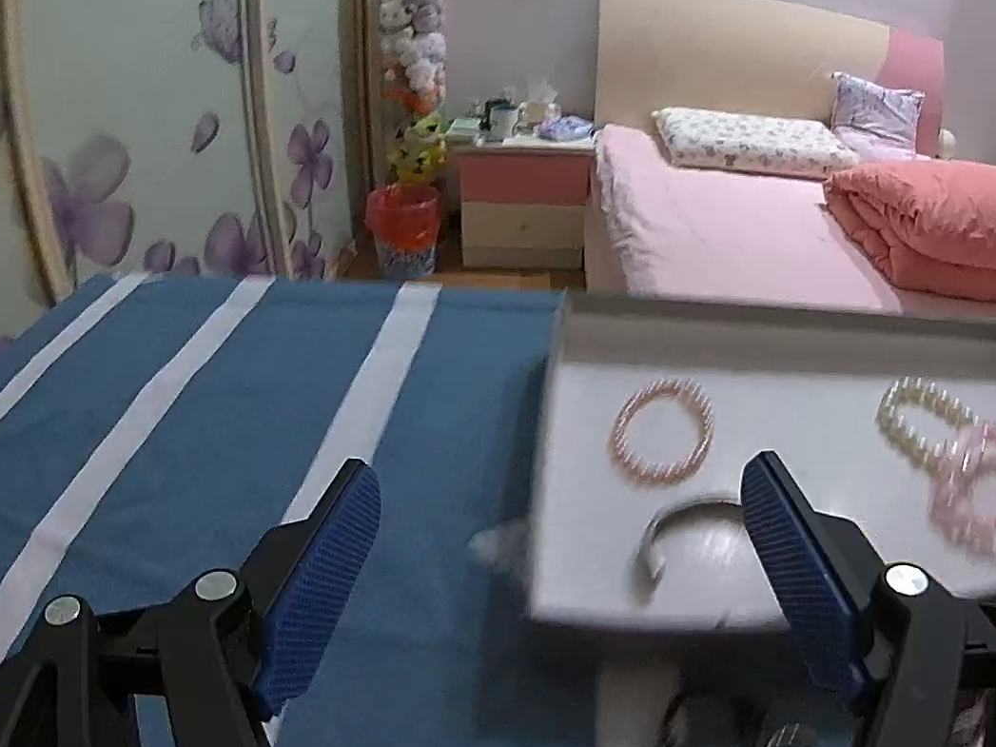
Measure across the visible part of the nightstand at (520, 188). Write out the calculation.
Actual size ~ 45.6 cm
Edges: (519, 267), (521, 137)
Size in the image = sqrt((521 - 519)**2 + (267 - 137)**2) = 130 px
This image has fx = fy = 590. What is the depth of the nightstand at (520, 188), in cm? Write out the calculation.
Depth = focal length * actual size / size in the image = 590 * 45.6 / 130 = 207.0 cm
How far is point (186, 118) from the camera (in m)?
1.007
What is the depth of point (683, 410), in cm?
29.4
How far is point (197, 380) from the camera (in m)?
0.291
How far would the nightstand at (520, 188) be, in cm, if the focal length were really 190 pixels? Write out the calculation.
Depth = focal length * actual size / size in the image = 190 * 45.6 / 130 = 66.6 cm
